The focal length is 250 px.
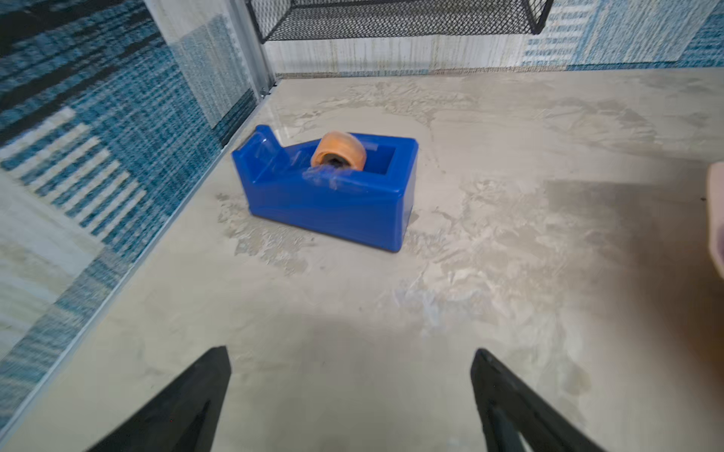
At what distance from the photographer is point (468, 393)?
0.149m

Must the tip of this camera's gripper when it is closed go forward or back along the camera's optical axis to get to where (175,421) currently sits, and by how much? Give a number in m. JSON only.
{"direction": "back", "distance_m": 0.024}

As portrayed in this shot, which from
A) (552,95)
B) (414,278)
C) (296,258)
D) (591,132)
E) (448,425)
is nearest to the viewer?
(448,425)

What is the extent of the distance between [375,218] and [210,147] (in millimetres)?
338

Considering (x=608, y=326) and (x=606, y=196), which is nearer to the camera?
(x=608, y=326)

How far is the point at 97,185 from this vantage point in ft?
0.852

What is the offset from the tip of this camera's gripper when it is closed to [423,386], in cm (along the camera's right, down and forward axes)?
(4.6, 4.5, 5.9)

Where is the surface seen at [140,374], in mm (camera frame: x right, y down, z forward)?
(-145, 103, 177)

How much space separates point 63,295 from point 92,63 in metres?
0.212

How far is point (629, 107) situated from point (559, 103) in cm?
6.8

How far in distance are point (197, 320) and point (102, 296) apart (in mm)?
166

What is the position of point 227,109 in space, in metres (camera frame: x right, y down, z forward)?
(-0.205, -0.174, 0.431)

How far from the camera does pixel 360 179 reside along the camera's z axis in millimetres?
170

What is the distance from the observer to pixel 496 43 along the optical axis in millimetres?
386

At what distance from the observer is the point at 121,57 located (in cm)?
27.0

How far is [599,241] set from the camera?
19.6 centimetres

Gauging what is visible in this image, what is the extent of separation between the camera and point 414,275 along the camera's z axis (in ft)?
0.648

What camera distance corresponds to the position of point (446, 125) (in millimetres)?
312

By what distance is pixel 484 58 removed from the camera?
1.320ft

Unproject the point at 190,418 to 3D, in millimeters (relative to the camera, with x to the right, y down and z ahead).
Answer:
(-48, 57, 77)

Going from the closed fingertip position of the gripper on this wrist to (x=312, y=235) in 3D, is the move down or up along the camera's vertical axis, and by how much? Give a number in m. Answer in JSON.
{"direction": "up", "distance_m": 0.036}

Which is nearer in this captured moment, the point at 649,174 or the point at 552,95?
the point at 649,174

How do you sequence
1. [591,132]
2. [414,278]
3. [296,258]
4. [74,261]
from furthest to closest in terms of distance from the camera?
[591,132] > [74,261] > [296,258] > [414,278]

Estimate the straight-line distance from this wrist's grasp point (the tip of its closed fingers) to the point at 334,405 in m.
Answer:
0.081

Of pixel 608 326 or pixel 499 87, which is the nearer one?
pixel 608 326

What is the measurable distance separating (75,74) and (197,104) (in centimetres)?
14.0

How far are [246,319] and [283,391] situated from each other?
0.188 feet
